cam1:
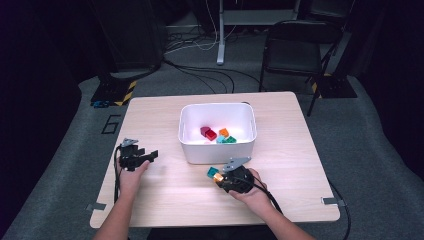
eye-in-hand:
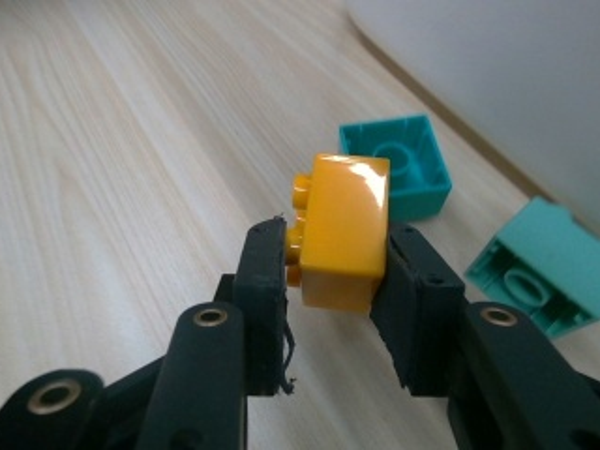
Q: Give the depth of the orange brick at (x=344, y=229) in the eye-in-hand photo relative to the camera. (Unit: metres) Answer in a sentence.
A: The depth of the orange brick at (x=344, y=229) in the eye-in-hand photo is 0.092 metres.
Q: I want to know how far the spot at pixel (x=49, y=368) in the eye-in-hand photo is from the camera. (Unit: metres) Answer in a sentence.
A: The spot at pixel (x=49, y=368) in the eye-in-hand photo has a depth from the camera of 0.134 metres.
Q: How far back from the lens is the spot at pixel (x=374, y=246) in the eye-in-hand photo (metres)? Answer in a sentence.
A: The spot at pixel (x=374, y=246) in the eye-in-hand photo lies at roughly 0.090 metres from the camera.
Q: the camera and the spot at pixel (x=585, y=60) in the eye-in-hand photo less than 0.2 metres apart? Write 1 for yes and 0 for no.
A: 1
